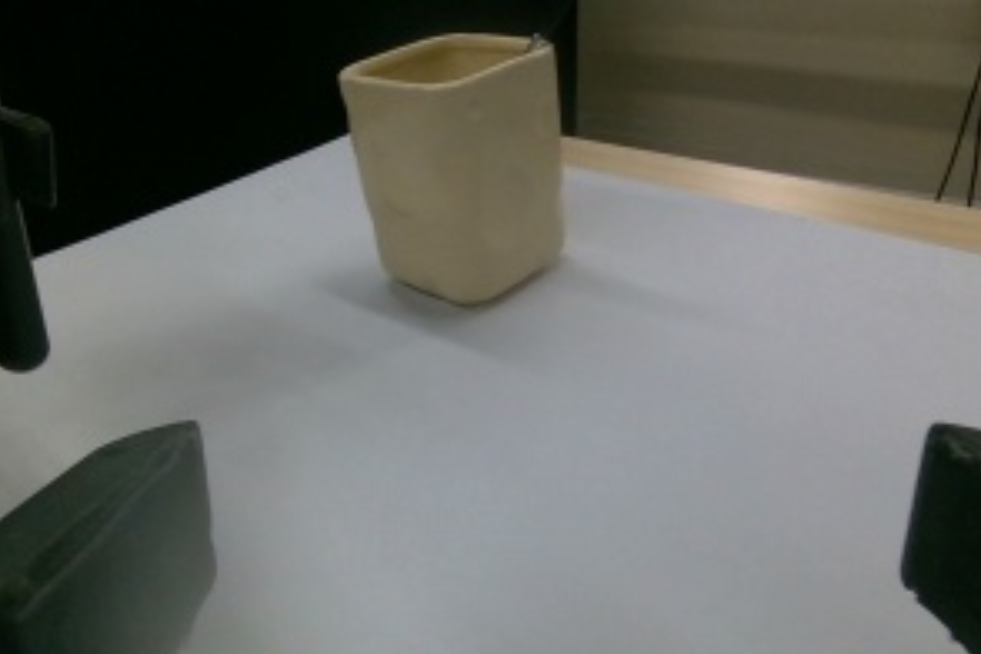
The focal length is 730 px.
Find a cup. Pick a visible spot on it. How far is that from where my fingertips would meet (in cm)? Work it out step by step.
Where the fingertips would meet: at (546, 442), depth ≈ 11.2 cm
Cup: at (448, 98), depth ≈ 29.6 cm
Ahead = object depth − fingertip depth = 29.6 − 11.2 = 18.4 cm
Right of the fingertips ≈ -2.5 cm
Down from the fingertips ≈ -13.0 cm
Distance = √(ahead² + right² + down²) = √(18.4² + (-2.5)² + (-13.0)²) = 22.7 cm
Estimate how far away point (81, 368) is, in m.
0.362
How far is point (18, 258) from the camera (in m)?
0.212
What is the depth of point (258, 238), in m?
0.465
